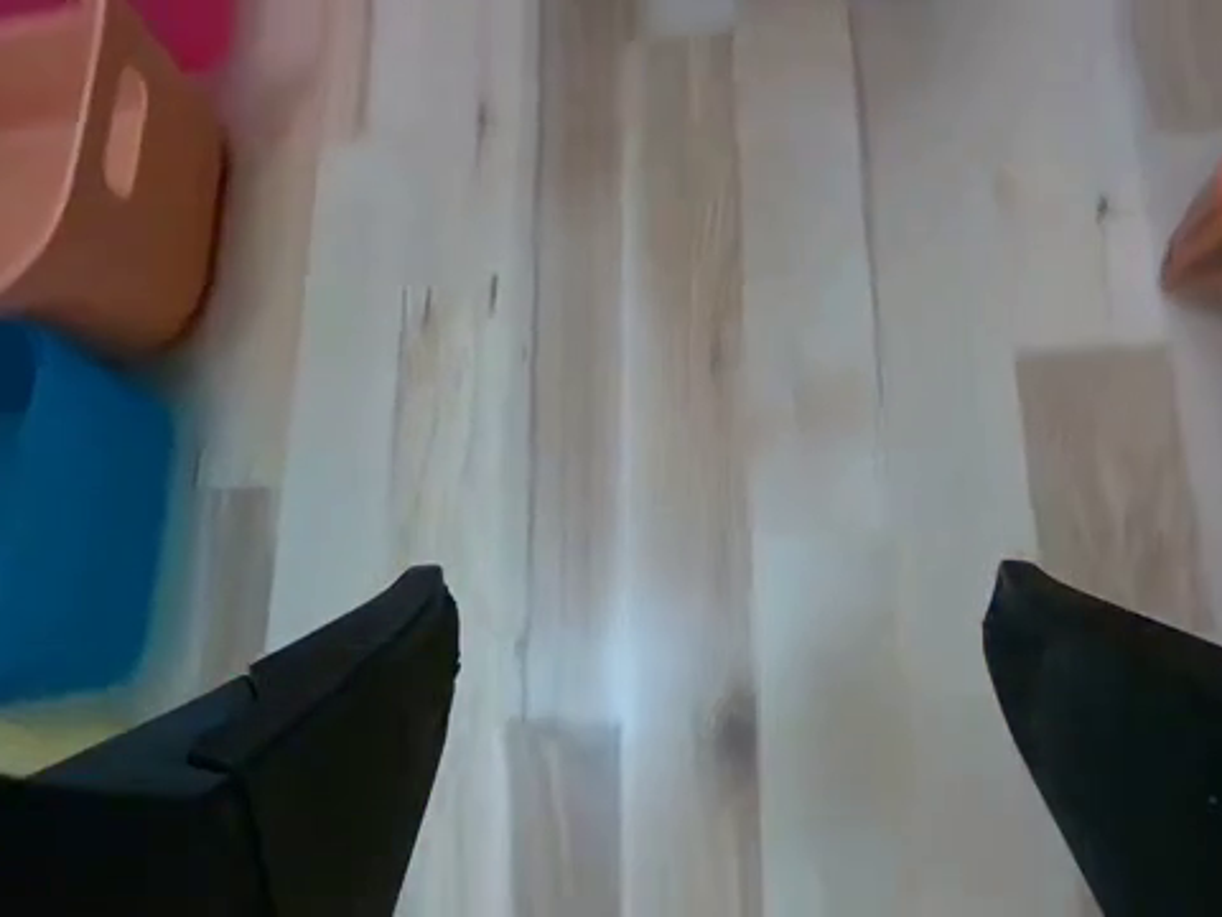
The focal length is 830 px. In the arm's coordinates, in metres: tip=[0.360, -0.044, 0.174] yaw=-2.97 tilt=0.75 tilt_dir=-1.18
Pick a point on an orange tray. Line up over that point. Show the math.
Orange tray: at (21, 141)
Where the gripper would land: (782, 716)
Gap right in the image ≈ -0.327 m
Gap up in the image ≈ 0.257 m
Image right, in the arm's axes = (cos(yaw), sin(yaw)) = (cos(-2.97), sin(-2.97)) = (-0.985, -0.171)
Image up, in the arm's axes = (-sin(yaw), cos(yaw)) = (0.171, -0.985)
Move = gap right × image right + gap up × image up = -0.327 × (-0.985, -0.171) + 0.257 × (0.171, -0.985) = (0.366, -0.197) m
New position = tip + move = (0.360, -0.044) + (0.366, -0.197) = (0.726, -0.241) m
Distance to move = √(0.366² + (-0.197)²) = 0.416 m
Lined up already (within 0.02 m)? 0.416 ≥ 0.02, so no
